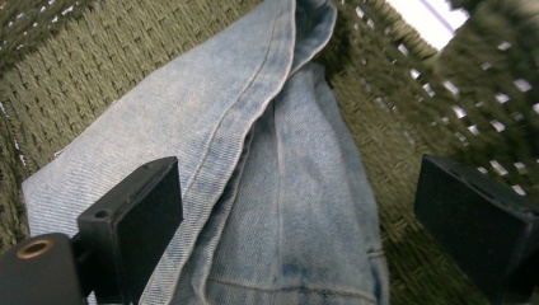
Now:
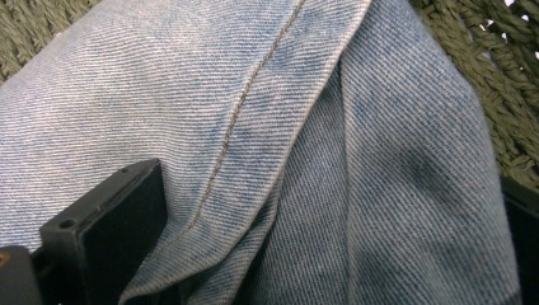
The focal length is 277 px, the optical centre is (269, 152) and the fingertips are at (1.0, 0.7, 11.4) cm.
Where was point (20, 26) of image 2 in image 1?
[82, 92]
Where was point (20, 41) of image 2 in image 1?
[82, 102]
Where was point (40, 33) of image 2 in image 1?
[94, 96]
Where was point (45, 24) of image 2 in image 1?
[98, 91]
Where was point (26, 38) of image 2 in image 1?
[85, 100]
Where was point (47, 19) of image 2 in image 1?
[100, 87]
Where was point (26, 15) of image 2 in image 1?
[85, 85]
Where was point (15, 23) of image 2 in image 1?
[78, 90]
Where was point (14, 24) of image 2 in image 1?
[77, 91]
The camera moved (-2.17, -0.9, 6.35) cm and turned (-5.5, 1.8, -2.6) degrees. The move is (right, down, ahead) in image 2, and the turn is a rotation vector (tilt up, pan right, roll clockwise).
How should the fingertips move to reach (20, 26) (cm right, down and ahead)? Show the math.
In image 1: (82, 92)
Lens distortion: small
Corrected for the turn = (82, 92) rotated by (5.5, -1.8, 2.6) degrees = (67, 53)
Parallax in x = 67 - 20 = 47 px
Pixels from centre = 67 - 269 = -202 px
Depth = (focal length * move right - pixels from centre * move ahead) / parallax = (277 * (-2.17) - (-202) * 6.35) / 47 = (-601.09 - (-1282.7)) / 47 = 681.61 / 47 = 14.5 cm
Right of the camera = (x - centre x) * depth / focal length = (20 - 269) * 14.5 / 277 = -13.0 cm
Down from the camera = (y - centre y) * depth / focal length = (26 - 152) * 14.5 / 277 = -6.6 cm
From the fingertips = (right, down, depth) - fingertips = (-13.0, -6.6, 14.5) - (1.0, 0.7, 11.4) = (-14.0, -7.3, 3.1) cm
Between the fingers? no
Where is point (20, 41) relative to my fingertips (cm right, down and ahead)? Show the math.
In image 1: (82, 102)
Lens distortion: small
Corrected for the turn = (82, 102) rotated by (5.5, -1.8, 2.6) degrees = (67, 63)
Parallax in x = 67 - 20 = 47 px
Pixels from centre = 67 - 269 = -202 px
Depth = (focal length * move right - pixels from centre * move ahead) / parallax = (277 * (-2.17) - (-202) * 6.35) / 47 = (-601.09 - (-1282.7)) / 47 = 681.61 / 47 = 14.5 cm
Right of the camera: about -13.2 cm
Down from the camera: about -5.9 cm
From the fingertips = (right, down, depth) - fingertips = (-13.2, -5.9, 14.5) - (1.0, 0.7, 11.4) = (-14.2, -6.6, 3.1) cm
Between the fingers? no
